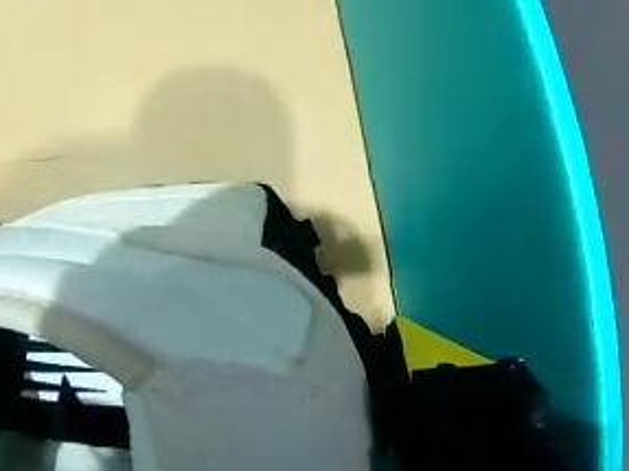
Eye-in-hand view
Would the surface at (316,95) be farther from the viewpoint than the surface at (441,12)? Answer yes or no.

Yes.

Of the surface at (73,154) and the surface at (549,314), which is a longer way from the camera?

The surface at (73,154).

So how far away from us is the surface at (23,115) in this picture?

Around 7.7 inches.

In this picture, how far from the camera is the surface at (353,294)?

Around 8.5 inches.

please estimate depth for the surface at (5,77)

Around 7.6 inches.

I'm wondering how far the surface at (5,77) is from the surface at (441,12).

Around 8.3 inches.

